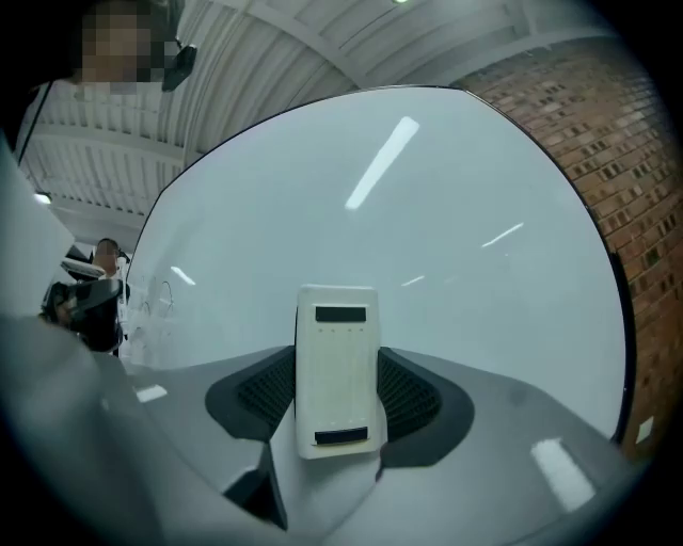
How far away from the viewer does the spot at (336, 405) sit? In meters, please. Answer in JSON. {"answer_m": 0.094}
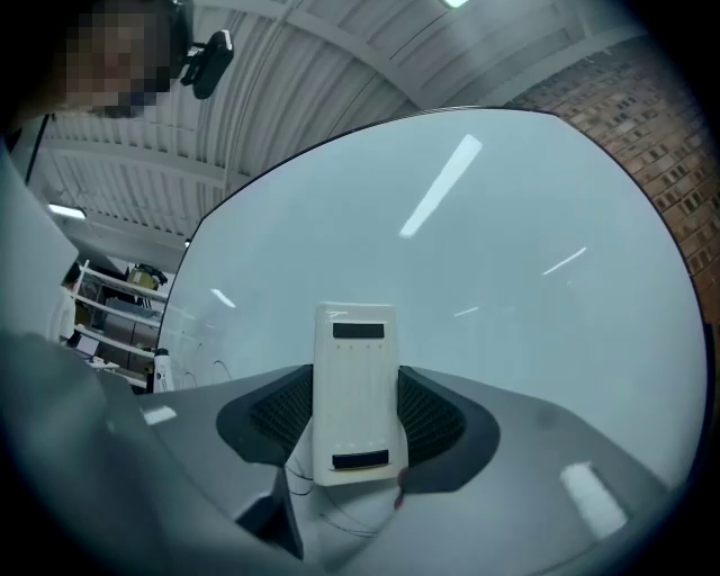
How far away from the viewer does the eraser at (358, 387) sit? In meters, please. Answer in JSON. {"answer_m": 0.087}
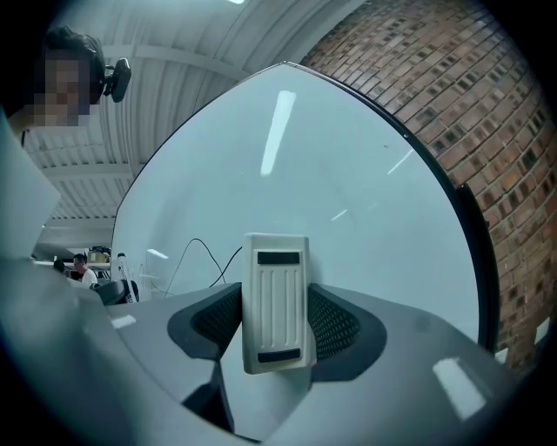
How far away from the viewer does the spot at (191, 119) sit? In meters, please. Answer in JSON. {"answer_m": 0.333}
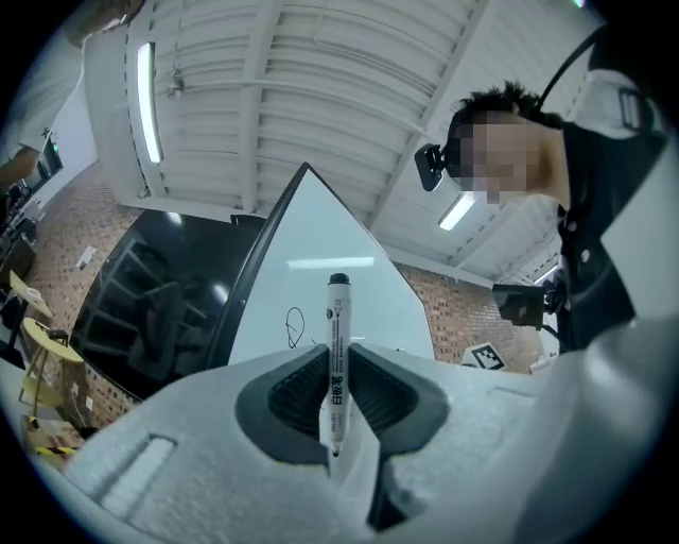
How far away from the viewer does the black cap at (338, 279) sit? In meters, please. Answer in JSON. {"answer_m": 0.103}
